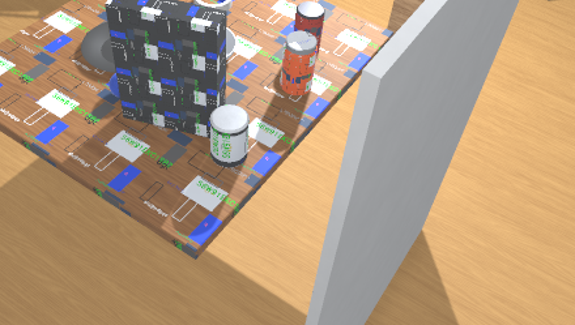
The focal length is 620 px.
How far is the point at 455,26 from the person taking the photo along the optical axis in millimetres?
797

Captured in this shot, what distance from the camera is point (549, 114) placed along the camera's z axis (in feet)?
7.86

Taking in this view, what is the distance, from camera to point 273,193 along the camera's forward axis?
204.9 cm

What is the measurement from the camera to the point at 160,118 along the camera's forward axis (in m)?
1.26

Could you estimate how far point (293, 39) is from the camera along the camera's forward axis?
1.29 m

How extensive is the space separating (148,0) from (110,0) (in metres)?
0.07

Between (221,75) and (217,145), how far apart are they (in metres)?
0.13

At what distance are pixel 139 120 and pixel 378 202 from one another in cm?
58.2

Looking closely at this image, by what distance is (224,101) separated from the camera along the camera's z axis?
1.25m

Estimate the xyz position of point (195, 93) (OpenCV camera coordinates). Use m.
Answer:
(-0.176, -0.133, 1.183)

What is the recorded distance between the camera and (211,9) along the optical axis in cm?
108.1

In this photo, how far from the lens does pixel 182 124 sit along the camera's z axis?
126.2 cm

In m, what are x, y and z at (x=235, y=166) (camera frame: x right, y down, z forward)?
(-0.102, 0.006, 1.228)
